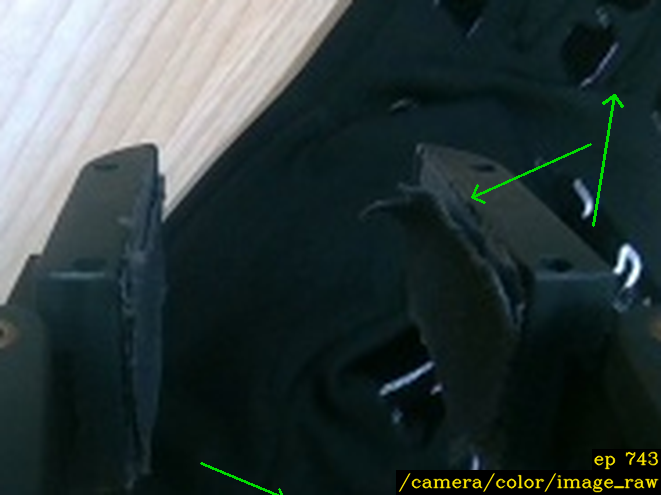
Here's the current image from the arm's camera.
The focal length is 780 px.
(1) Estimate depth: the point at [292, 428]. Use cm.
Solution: Around 14 cm.
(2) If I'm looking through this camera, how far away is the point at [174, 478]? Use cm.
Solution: Close to 14 cm.
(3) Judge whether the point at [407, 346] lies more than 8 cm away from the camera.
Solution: Yes
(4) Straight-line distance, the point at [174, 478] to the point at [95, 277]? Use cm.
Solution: The distance is about 7 cm.
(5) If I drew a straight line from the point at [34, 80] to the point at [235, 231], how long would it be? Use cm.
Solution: It comes to 5 cm.
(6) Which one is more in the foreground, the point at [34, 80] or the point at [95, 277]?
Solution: Closer: the point at [95, 277]
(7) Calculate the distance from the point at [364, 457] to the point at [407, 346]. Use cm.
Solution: About 2 cm, straight-line.
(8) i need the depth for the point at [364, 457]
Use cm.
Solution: Around 15 cm.
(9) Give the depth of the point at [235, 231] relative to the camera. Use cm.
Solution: I'd say 15 cm.
